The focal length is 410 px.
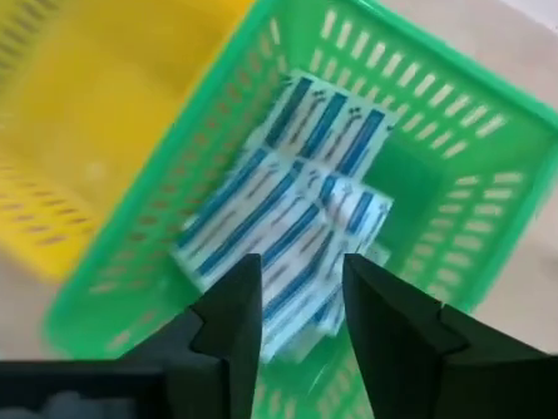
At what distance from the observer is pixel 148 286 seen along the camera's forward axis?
0.581 feet

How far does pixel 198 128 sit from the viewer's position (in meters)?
0.139

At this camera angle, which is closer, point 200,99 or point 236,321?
point 236,321

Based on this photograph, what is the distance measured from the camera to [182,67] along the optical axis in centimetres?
19.3

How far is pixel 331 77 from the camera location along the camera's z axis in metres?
0.180

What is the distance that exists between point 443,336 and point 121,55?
7.47 inches

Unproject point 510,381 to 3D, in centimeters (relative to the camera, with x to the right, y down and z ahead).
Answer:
(2.5, 1.9, 4.5)

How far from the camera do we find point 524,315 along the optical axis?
18.5 centimetres

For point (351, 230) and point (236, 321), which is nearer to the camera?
point (236, 321)

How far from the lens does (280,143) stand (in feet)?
0.592

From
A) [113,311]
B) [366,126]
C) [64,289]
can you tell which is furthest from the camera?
[366,126]

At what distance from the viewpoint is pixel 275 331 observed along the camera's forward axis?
169mm

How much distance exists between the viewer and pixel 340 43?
15.7cm

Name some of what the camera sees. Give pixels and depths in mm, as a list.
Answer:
- green basket (475, 132): 157 mm

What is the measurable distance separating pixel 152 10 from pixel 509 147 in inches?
6.66

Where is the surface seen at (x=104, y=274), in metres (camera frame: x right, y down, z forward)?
(-0.059, 0.022, 0.137)

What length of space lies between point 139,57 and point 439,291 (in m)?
0.168
